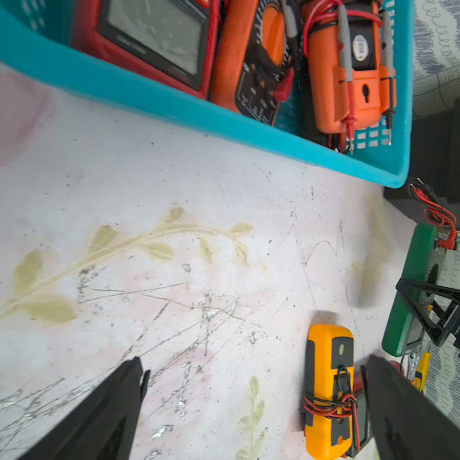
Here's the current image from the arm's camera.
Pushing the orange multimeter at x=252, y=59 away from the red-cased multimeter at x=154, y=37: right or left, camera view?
right

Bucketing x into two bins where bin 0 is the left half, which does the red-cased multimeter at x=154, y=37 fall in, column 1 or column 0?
column 0

